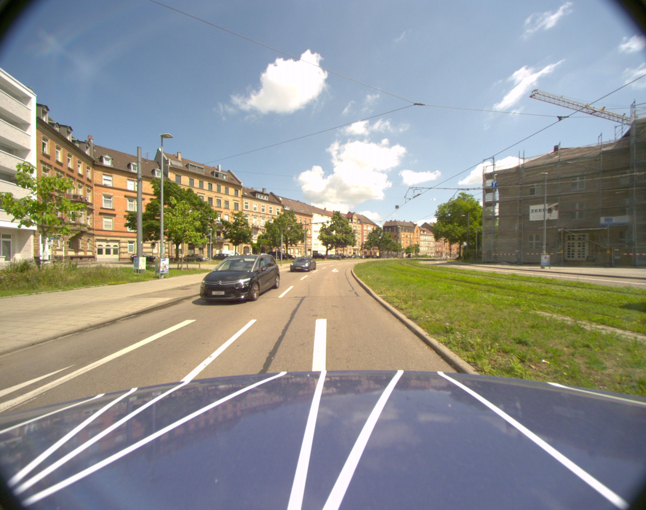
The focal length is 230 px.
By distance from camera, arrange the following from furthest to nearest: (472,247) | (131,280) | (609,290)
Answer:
(472,247)
(131,280)
(609,290)

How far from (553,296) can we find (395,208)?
1367 centimetres

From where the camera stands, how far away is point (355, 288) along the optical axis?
36.7 ft

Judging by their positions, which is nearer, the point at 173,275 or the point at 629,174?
the point at 173,275

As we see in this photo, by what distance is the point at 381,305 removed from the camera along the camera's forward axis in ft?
23.1

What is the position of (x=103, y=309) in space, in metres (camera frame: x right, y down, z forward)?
(-6.64, 1.57, 6.82)

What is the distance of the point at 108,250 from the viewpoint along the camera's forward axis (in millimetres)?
38108

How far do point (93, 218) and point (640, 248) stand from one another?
71.2 m

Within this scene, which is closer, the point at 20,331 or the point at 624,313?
the point at 20,331

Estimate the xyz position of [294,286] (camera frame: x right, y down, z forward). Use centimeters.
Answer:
(-165, 157, 1243)

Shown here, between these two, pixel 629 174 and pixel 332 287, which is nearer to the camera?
pixel 332 287

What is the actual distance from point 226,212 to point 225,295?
52365mm

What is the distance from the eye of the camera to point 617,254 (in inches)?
977

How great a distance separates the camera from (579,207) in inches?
1052

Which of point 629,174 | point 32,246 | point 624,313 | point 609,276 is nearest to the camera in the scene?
point 624,313

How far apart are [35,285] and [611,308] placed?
19.6 meters

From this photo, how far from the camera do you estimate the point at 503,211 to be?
102ft

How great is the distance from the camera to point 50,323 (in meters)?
5.45

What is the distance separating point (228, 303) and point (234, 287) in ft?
1.72

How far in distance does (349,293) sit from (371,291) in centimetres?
99

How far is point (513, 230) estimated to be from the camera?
29235mm

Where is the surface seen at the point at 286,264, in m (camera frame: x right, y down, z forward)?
(-5.66, 1.11, 34.39)

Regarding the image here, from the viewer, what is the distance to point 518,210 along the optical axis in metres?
30.0
